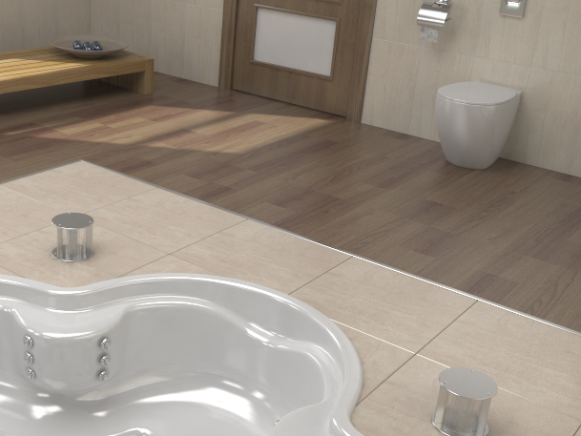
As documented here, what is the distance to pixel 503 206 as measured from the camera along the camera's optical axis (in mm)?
3936

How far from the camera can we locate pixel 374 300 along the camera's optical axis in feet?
9.64

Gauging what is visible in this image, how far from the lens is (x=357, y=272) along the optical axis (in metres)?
3.13

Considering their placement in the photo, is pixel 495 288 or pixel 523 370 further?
pixel 495 288

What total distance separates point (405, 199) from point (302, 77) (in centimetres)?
159

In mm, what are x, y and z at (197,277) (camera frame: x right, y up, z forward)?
(-324, -205, 2918)

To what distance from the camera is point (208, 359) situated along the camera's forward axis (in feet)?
9.71

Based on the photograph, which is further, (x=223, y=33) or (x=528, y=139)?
(x=223, y=33)

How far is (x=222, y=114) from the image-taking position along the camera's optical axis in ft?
16.3

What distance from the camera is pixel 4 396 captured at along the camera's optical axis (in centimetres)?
279

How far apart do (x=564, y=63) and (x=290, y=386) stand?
95.8 inches

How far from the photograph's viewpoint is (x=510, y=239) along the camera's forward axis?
3571 mm

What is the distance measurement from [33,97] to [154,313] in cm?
256

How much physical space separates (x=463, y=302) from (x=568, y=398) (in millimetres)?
577

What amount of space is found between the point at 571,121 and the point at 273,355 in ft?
7.65

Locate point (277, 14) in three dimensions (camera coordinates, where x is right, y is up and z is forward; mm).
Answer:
(-84, 1249, 5215)

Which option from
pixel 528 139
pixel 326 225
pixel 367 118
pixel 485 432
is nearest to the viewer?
pixel 485 432

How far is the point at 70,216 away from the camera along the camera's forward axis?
3.02 meters

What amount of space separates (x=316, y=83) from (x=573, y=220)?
1900mm

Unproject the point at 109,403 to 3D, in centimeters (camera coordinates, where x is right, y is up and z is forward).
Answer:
(-61, -63, 283)

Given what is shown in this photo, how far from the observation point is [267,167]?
4.14 metres

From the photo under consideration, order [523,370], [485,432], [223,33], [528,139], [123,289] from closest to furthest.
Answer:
1. [485,432]
2. [523,370]
3. [123,289]
4. [528,139]
5. [223,33]

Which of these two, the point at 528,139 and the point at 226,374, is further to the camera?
the point at 528,139
